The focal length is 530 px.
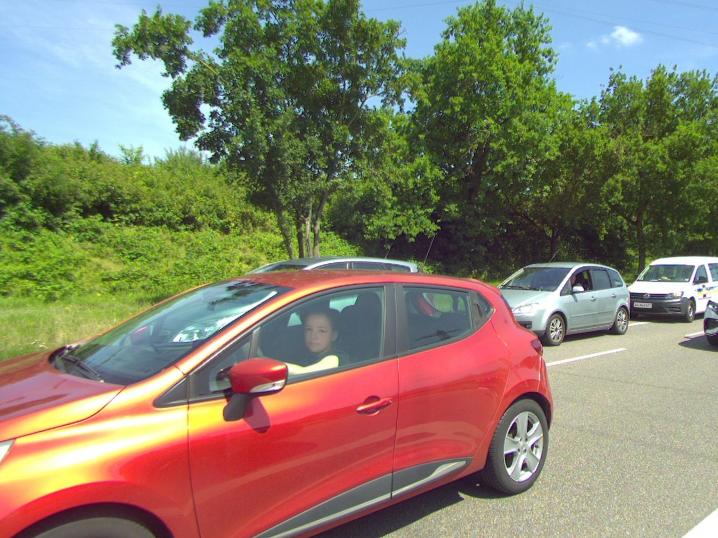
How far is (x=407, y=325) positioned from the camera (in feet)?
13.3

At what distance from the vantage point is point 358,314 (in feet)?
10.3

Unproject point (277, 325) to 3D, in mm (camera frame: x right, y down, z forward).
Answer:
(-578, 390, 3831)

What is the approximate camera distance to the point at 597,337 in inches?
421

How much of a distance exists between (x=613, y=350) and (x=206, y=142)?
929cm

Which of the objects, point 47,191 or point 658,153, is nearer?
point 47,191

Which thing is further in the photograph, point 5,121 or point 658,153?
point 658,153

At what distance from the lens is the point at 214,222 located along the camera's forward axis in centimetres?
2312

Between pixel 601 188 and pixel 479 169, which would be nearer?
pixel 601 188

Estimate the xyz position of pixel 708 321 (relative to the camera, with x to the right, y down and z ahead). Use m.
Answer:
(6.48, 0.94, 9.38)

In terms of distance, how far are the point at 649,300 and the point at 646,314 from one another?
171 centimetres

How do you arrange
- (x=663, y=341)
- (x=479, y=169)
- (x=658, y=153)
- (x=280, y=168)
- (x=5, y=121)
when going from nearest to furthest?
1. (x=663, y=341)
2. (x=280, y=168)
3. (x=5, y=121)
4. (x=658, y=153)
5. (x=479, y=169)

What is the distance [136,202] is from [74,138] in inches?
174

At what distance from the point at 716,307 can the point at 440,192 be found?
19542 millimetres

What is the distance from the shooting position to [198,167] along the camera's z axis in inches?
1053

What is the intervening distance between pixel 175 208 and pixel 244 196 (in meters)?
10.5

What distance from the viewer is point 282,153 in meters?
11.7

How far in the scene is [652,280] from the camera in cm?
1445

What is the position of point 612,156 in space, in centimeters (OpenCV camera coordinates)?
(1115, -477, 2244)

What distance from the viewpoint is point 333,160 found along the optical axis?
13.3 m

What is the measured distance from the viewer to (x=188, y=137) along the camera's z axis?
38.5 ft

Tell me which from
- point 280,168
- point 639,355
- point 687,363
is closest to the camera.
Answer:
point 687,363

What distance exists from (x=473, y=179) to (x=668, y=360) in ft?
68.5
